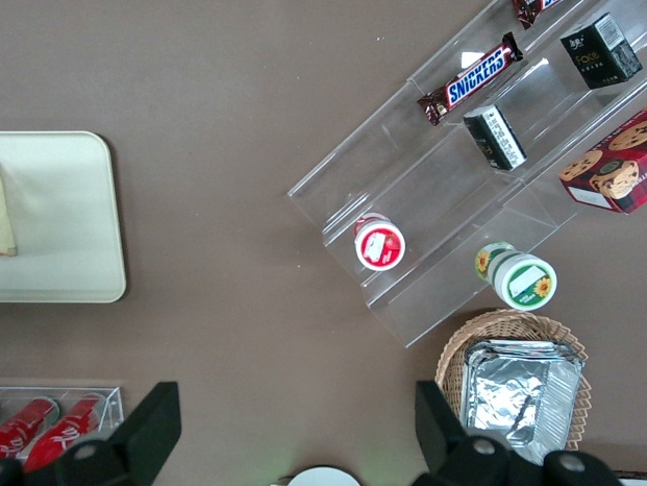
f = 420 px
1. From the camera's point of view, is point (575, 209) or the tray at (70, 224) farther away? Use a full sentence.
Checking the tray at (70, 224) against point (575, 209), the farther from the camera turns out to be the tray at (70, 224).
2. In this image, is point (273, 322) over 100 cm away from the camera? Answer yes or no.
no
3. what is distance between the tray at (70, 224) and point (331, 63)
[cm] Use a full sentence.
In the real scene, the tray at (70, 224) and point (331, 63) are separated by 44.8 cm, point to point.
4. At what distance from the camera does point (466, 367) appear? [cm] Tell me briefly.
The depth of point (466, 367) is 60.0 cm.
